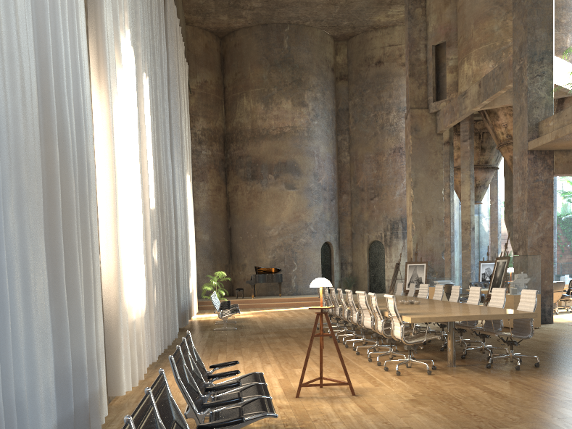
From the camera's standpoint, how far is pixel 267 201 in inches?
1080

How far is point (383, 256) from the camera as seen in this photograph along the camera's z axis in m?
28.2

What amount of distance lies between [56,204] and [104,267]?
8.12 ft

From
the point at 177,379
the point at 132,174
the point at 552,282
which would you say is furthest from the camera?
the point at 552,282

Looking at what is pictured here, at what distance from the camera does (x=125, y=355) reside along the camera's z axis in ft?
22.8

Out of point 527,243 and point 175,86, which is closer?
point 527,243

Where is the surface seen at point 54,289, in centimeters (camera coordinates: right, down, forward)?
(-157, 51, 434)

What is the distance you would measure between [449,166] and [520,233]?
8129 millimetres

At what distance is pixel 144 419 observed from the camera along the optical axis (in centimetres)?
258

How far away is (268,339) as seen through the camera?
12.7 m

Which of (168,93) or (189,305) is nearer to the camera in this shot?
(168,93)

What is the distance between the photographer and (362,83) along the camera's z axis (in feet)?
95.6

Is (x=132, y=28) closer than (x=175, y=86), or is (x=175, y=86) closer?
(x=132, y=28)

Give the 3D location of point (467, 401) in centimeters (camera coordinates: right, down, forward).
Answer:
(182, 186, 615)

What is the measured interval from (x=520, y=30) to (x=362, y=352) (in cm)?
876

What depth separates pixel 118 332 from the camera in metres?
6.73

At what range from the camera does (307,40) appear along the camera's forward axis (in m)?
28.3

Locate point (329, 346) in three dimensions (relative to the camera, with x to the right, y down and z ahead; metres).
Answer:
(0.78, 2.35, 11.25)

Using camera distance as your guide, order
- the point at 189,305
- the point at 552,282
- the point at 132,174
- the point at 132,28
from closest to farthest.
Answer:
the point at 132,174, the point at 132,28, the point at 552,282, the point at 189,305

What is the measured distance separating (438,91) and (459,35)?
3241 mm

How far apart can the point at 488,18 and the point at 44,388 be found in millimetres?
17366

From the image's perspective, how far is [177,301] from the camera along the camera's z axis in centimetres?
1424

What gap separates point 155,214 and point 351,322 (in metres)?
3.91
